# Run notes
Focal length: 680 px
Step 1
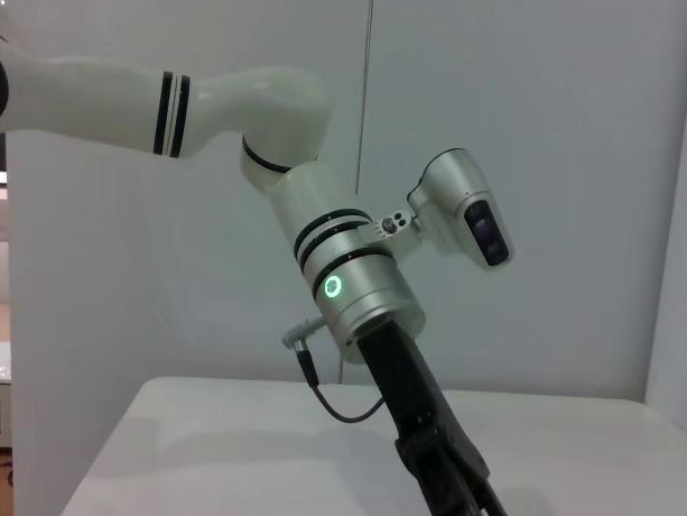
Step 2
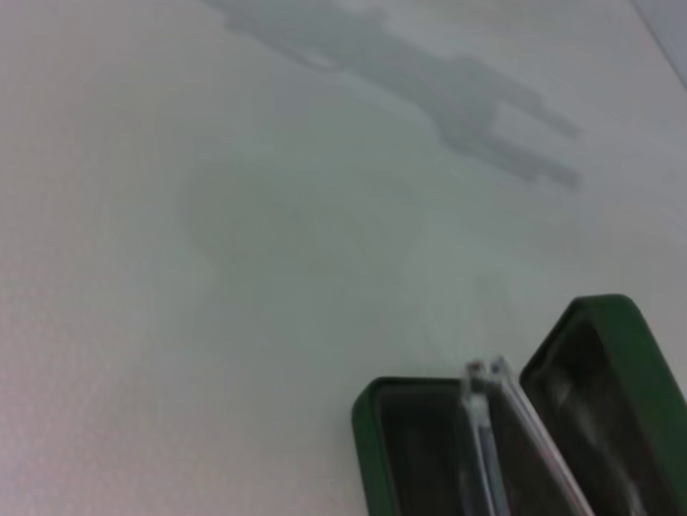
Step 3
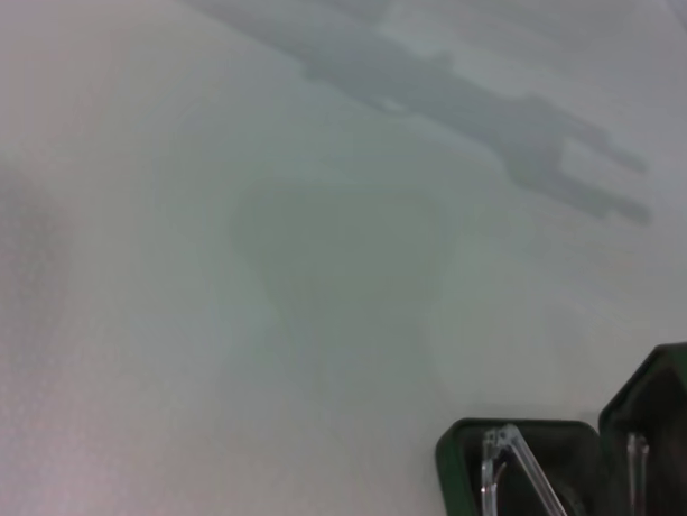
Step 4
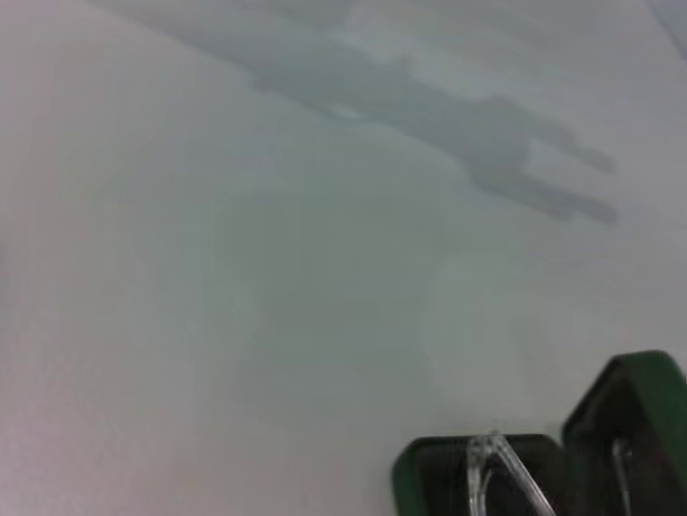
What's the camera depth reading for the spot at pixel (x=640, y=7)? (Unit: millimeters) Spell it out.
five hundred ninety-five millimetres
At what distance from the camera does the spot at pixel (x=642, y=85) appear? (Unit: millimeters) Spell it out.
four hundred ninety-five millimetres
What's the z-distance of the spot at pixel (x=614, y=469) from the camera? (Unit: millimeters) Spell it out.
two hundred seventeen millimetres
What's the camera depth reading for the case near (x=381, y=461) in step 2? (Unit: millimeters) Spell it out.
two hundred seventeen millimetres
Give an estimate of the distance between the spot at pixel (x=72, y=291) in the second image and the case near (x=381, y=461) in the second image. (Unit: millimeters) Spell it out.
one hundred sixteen millimetres
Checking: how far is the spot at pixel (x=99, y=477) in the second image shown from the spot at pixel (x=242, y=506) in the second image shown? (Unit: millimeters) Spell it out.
forty-three millimetres
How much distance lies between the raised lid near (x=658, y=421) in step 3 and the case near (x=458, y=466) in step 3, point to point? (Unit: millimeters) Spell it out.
sixty-six millimetres
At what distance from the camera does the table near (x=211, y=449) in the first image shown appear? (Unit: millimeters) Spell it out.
six hundred twenty millimetres
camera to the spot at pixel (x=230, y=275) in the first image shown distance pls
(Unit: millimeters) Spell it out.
eight hundred two millimetres
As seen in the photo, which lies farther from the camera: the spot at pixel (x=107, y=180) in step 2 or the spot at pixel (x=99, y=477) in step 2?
the spot at pixel (x=107, y=180) in step 2
